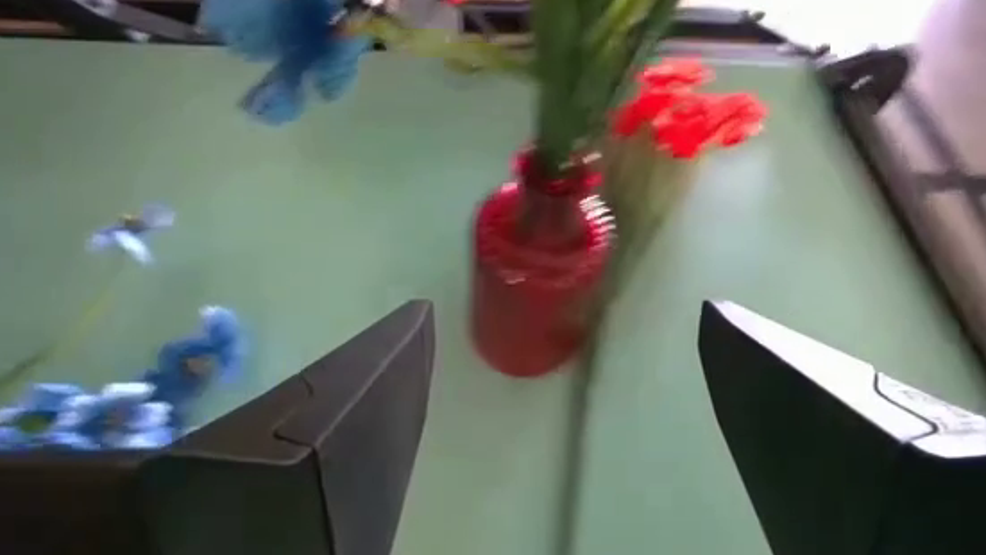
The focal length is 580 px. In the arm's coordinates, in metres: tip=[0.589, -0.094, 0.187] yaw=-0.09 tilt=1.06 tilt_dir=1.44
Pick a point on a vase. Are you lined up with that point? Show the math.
Vase: at (539, 281)
Spot straight below the gripper: (515, 542)
Error right in the picture: about 0.001 m
Error up in the picture: about 0.071 m
Picture right, in the arm's axes = (cos(yaw), sin(yaw)) = (cos(-0.09), sin(-0.09)) = (0.996, -0.090)
Picture up, in the arm's axes = (-sin(yaw), cos(yaw)) = (0.090, 0.996)
Move = error right * picture right + error up * picture up = 0.001 * (0.996, -0.090) + 0.071 * (0.090, 0.996) = (0.007, 0.071) m
Goal = tip + move = (0.589, -0.094) + (0.007, 0.071) = (0.596, -0.023) m
Distance to move = sqrt(0.007^2 + 0.071^2) = 0.071 m
Lined up (within 0.02 m)? 0.071 >= 0.02, so no
